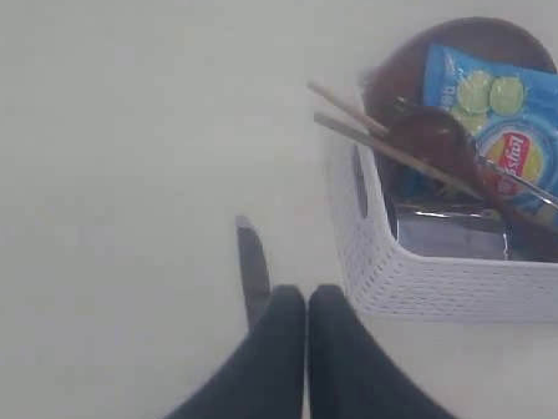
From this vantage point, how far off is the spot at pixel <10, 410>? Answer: Estimated at 0.322 m.
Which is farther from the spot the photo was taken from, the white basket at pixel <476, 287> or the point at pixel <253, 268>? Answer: My answer is the point at pixel <253, 268>.
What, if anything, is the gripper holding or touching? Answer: Can't tell; possibly the long dark grey object
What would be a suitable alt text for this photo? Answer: A dark gripper reaches over a pale surface beside a white container filled with assorted items.
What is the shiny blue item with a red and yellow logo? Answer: A Lay's chip bag
